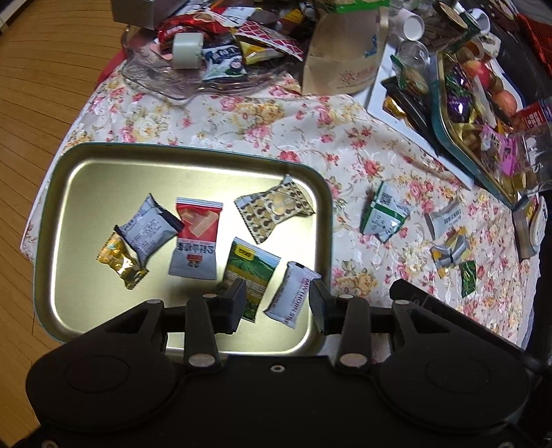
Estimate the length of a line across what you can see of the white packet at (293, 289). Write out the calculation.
Actual span: about 6.3 cm
Opposite edges: (278, 321), (305, 267)
Apparent span = sqrt((305 - 278)^2 + (321 - 267)^2) = 60 px
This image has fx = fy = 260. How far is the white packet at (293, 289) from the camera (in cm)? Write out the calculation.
Depth = focal length * actual span / apparent span = 260 * 6.3 / 60 = 27.3 cm
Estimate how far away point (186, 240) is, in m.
0.23
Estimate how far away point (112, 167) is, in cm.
23.3
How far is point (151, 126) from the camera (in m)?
0.25
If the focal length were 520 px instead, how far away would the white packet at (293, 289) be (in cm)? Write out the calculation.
Depth = focal length * actual span / apparent span = 520 * 6.3 / 60 = 54.6 cm
